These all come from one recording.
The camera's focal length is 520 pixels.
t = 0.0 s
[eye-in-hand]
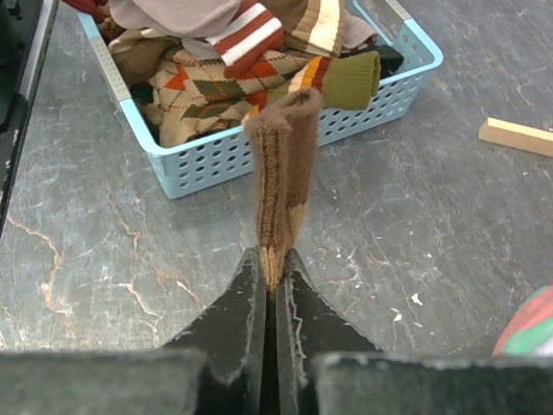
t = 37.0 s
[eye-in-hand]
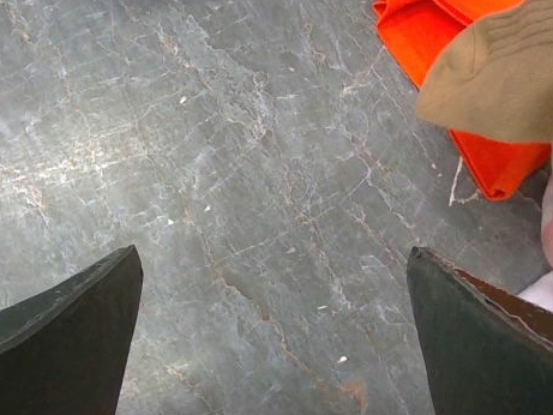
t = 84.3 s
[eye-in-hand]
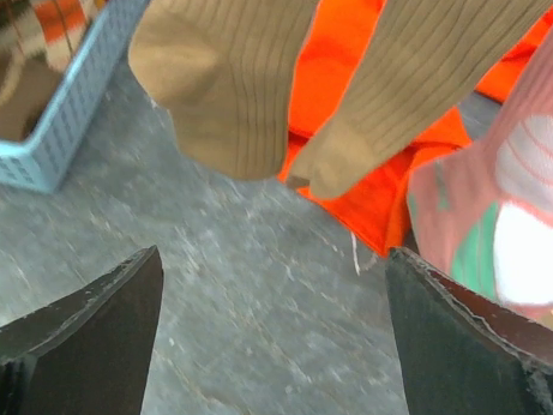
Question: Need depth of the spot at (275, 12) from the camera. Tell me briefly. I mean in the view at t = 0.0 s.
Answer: Close to 44.0 centimeters.

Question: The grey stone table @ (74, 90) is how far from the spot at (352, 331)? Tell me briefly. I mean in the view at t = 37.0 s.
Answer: Around 22.9 centimeters, point to point.

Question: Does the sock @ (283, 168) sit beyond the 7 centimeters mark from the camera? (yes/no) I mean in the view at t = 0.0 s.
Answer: yes

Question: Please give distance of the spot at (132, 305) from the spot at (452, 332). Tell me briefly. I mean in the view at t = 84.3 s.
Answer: Estimated: 6.8 centimeters.

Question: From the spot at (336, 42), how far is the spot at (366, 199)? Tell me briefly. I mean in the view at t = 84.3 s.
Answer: Looks like 15.1 centimeters.

